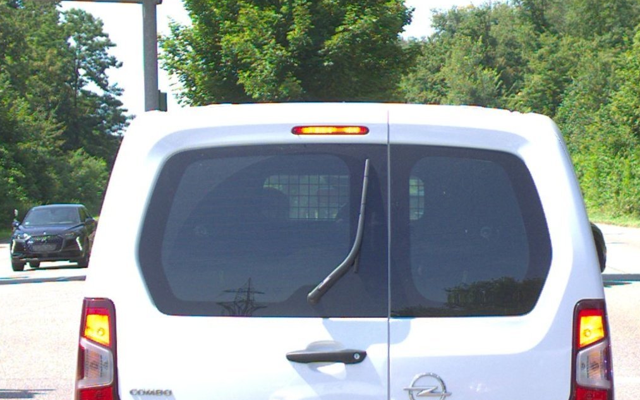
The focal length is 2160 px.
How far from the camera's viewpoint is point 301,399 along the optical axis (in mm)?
6618

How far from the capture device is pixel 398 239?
21.8 feet

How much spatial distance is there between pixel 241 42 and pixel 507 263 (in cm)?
4207

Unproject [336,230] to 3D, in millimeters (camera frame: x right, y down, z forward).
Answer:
(62, 115, 8168)

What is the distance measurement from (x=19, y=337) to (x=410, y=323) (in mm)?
17229

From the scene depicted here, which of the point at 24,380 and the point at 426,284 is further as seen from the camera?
the point at 24,380

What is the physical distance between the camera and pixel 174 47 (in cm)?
4210

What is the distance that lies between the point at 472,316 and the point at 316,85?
4094cm

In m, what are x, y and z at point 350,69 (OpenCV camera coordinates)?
(0.68, -2.91, 48.47)

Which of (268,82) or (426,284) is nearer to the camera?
(426,284)

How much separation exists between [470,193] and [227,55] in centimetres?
4086

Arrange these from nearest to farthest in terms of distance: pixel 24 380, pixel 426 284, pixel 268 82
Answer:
pixel 426 284, pixel 24 380, pixel 268 82

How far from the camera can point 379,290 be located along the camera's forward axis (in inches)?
261

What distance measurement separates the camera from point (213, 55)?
48668mm

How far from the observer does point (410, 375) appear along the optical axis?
6.58 m

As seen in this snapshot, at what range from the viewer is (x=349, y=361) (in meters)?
6.59

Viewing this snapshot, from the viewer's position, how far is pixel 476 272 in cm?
668

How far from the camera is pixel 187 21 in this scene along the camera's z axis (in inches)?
1900

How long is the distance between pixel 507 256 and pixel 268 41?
40.5 m

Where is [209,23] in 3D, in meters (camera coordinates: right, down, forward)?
(-2.54, -4.04, 49.96)

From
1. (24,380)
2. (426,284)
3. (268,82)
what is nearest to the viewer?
(426,284)

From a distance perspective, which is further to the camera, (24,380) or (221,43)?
(221,43)

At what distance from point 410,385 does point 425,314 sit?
0.22 meters
